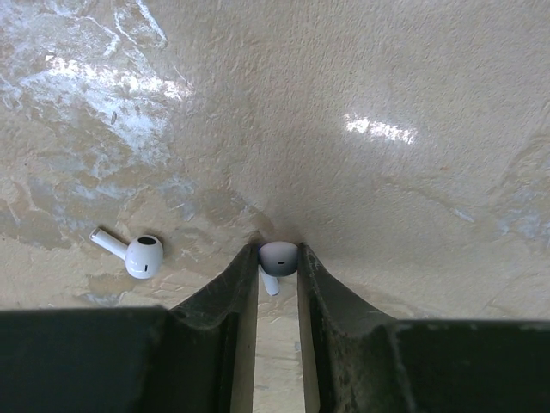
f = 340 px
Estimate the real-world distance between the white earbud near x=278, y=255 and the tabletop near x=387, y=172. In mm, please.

Close to 56 mm.

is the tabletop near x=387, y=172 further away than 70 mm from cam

Yep.

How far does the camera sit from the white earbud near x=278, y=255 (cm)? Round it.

That's 15 cm.

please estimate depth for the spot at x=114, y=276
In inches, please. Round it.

Somewhere near 6 in.

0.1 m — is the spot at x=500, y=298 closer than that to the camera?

Nope.

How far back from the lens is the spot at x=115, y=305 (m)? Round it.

The camera is 0.18 m from the spot at x=115, y=305.

